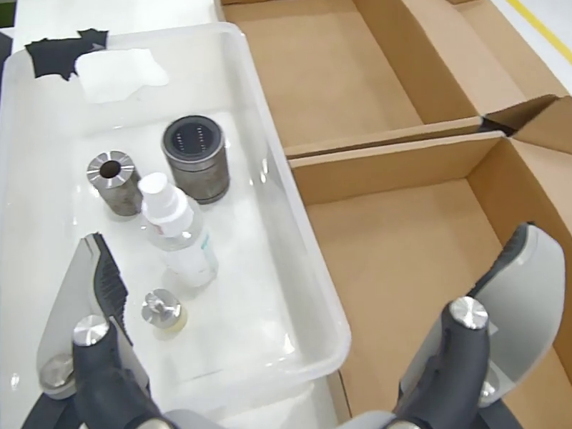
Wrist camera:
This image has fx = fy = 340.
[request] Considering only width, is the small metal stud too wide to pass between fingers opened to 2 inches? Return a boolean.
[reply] False
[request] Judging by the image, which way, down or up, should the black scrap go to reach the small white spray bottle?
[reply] down
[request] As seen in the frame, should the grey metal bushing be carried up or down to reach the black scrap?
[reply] up
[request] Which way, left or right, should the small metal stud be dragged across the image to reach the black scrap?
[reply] left
